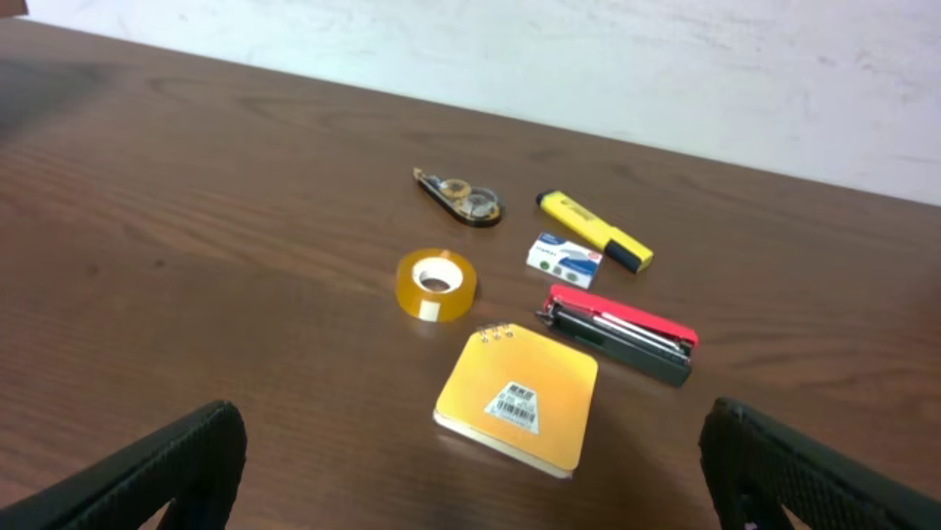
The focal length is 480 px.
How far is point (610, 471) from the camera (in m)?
0.255
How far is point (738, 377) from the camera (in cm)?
31.9
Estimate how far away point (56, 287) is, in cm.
29.9
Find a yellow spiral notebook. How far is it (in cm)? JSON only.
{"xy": [515, 399], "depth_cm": 26.6}
